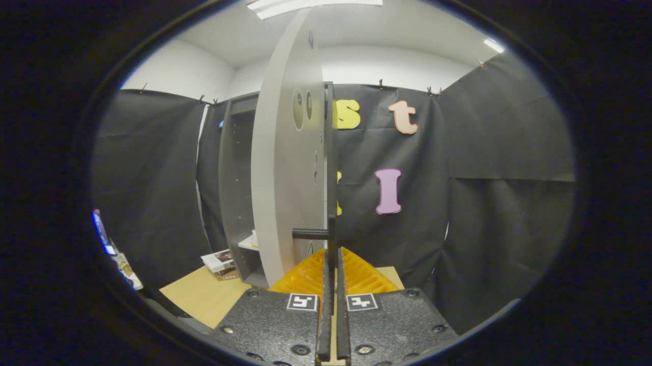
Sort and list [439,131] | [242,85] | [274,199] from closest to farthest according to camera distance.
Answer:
1. [274,199]
2. [439,131]
3. [242,85]

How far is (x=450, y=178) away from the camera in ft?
2.891

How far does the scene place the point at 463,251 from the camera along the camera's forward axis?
0.717 meters

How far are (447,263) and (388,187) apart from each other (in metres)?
0.775

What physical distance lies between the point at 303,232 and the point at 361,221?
91.3 centimetres

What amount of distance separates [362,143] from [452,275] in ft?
3.961

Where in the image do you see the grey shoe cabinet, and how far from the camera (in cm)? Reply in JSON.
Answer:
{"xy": [237, 193], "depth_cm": 56.4}

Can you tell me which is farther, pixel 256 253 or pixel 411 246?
pixel 411 246

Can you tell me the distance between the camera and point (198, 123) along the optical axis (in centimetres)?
89.8

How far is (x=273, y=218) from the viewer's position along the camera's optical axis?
0.097m

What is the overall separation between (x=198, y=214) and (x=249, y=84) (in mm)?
1340

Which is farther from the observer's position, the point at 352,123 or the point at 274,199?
the point at 352,123

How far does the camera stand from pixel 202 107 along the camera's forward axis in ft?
2.884

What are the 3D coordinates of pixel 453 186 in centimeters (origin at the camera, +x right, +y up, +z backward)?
(78.3, 2.5, -85.7)

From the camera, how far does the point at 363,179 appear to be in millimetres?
980

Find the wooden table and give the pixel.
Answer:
(203, 297)

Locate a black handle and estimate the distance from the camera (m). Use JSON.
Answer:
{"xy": [311, 234], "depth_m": 0.125}

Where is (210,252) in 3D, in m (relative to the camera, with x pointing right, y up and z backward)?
(-1.002, -0.603, -1.019)

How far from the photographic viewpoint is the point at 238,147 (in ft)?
1.807

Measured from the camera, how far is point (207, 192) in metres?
1.001
